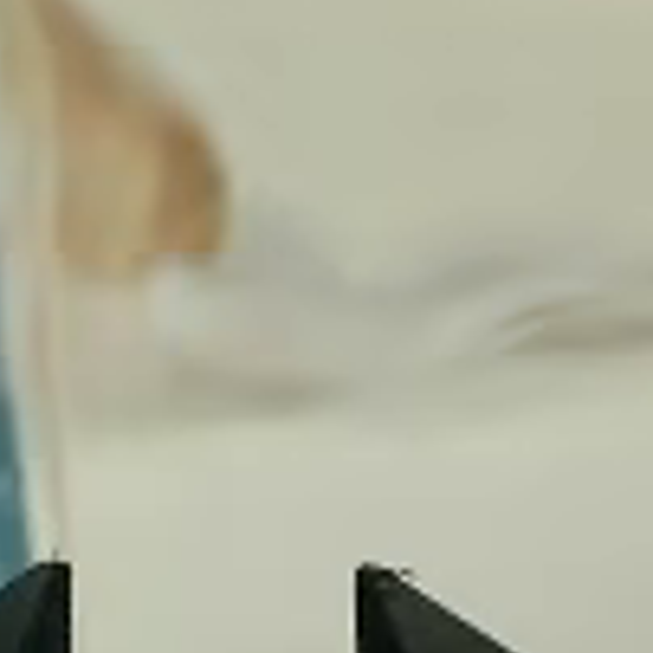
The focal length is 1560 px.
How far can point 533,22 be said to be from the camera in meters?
0.249

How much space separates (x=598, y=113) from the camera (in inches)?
10.20

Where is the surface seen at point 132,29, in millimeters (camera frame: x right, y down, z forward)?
(-28, -43, 225)

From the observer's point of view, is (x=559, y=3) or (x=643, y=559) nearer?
(x=559, y=3)

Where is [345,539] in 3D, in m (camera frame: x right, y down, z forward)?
(0.003, 0.037, 0.272)

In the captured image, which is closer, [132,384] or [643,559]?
[132,384]

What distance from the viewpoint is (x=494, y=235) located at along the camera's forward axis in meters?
0.260

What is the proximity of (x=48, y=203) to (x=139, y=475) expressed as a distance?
4.9cm

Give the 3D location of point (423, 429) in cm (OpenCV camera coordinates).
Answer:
(1.7, 1.8, 27.0)

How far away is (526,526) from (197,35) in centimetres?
11.3

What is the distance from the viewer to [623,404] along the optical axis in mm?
284

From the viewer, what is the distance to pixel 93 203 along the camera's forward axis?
232 mm

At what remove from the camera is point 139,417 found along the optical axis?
0.813 feet

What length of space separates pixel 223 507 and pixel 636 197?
8.8cm

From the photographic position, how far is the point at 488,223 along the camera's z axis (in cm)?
25.9

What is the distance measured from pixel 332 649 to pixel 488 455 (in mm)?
45

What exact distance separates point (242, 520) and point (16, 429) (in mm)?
44

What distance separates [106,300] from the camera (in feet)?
0.783

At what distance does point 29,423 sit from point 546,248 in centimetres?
9.1

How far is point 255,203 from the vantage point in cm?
24.2
